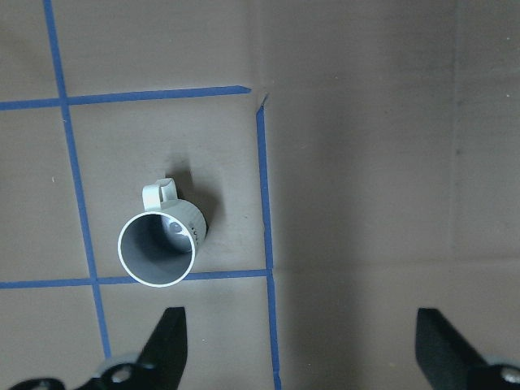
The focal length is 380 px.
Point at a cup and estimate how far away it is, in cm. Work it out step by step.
Pixel: (159, 241)
Opposite edges: (139, 281), (181, 200)
Size in pixels = sqrt((181 - 139)^2 + (281 - 200)^2) = 91 px
Real size: about 10.9 cm
Distance from the camera = focal length * real size / size in pixels = 380 * 10.9 / 91 = 45.5 cm
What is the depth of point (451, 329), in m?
0.120
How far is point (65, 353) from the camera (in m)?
0.538
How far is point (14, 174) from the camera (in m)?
0.479
